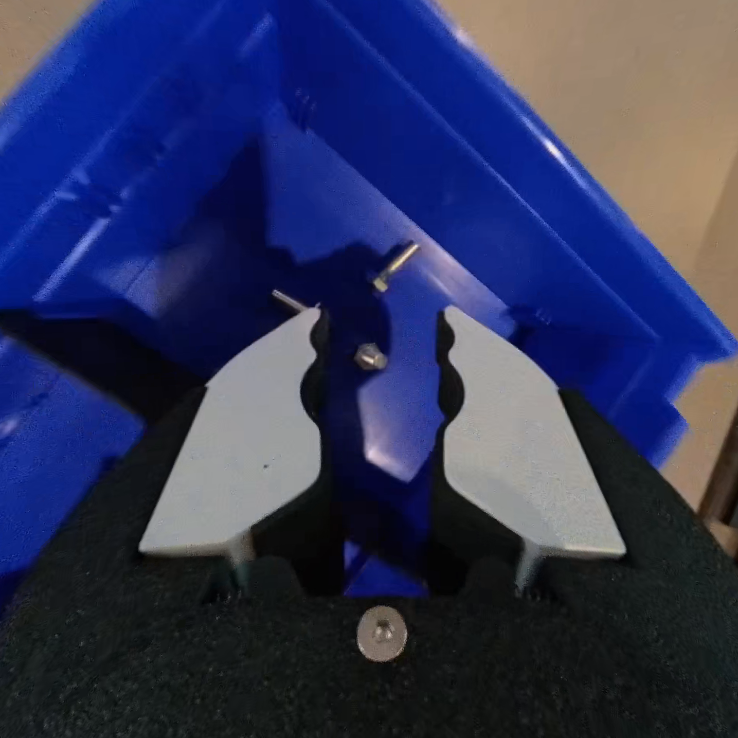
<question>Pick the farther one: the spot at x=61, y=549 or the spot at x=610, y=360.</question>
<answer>That would be the spot at x=610, y=360.</answer>
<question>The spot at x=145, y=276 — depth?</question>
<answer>Estimated at 19.3 centimetres.</answer>
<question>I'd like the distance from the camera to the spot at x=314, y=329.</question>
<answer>It's 11.4 centimetres away.</answer>
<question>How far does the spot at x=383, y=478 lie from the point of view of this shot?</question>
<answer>It's about 23.7 centimetres away.</answer>
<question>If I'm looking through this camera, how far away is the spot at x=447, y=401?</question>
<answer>It's roughly 10.3 centimetres from the lens.</answer>
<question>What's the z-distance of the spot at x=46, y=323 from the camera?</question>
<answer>Roughly 14.2 centimetres.</answer>
